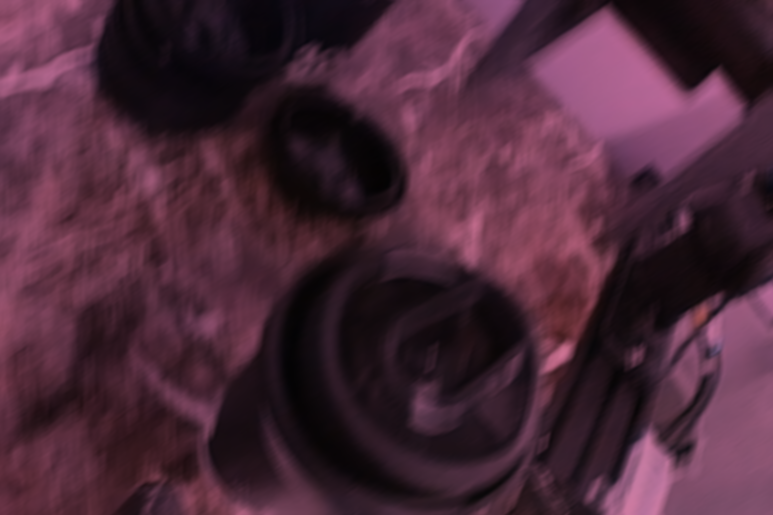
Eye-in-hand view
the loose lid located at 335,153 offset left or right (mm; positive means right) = -5
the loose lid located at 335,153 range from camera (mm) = 361
